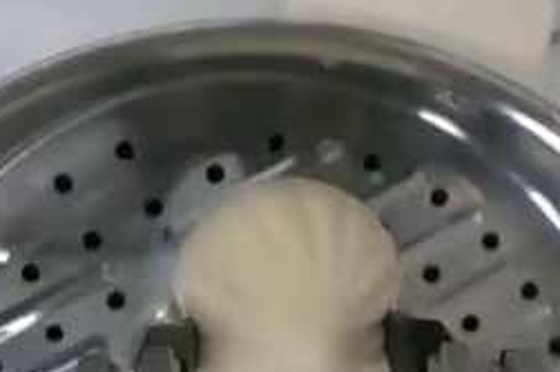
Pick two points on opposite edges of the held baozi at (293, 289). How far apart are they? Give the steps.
Real size: about 7.0 cm
Edges: (175, 289), (400, 289)
Size in the image = 400 - 175 = 225 px
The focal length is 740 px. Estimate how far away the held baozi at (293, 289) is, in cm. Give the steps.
Distance from the camera = focal length * real size / size in the image = 740 * 7.0 / 225 = 23.0 cm
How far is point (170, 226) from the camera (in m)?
0.262
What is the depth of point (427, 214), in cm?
25.8
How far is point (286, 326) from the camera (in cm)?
21.5
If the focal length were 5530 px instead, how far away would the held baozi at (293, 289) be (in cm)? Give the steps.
Distance from the camera = focal length * real size / size in the image = 5530 * 7.0 / 225 = 172.0 cm
